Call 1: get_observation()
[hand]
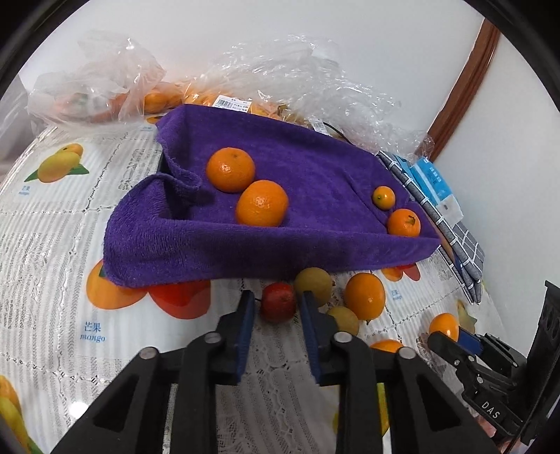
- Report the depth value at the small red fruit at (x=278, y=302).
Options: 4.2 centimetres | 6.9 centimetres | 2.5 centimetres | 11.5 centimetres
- 11.5 centimetres
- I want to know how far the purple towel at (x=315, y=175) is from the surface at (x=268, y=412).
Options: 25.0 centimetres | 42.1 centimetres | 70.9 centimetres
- 25.0 centimetres
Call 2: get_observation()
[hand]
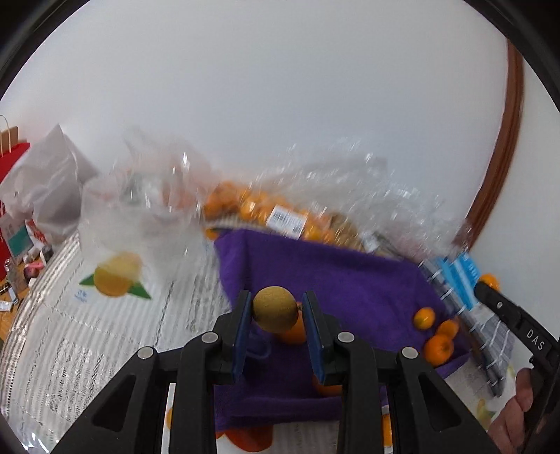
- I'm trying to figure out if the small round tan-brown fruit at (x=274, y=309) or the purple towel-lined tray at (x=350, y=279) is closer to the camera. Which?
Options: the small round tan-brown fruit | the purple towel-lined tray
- the small round tan-brown fruit
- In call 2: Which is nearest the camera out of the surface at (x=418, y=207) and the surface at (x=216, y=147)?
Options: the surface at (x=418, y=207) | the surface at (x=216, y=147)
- the surface at (x=216, y=147)
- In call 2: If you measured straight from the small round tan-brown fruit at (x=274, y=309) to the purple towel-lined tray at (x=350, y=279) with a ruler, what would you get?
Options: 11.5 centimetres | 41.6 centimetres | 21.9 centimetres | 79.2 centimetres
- 21.9 centimetres
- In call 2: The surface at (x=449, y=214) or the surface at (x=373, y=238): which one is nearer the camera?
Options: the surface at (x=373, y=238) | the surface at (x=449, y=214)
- the surface at (x=373, y=238)
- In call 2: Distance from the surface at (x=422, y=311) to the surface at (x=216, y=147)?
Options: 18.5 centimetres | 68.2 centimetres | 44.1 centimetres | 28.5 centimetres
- 44.1 centimetres
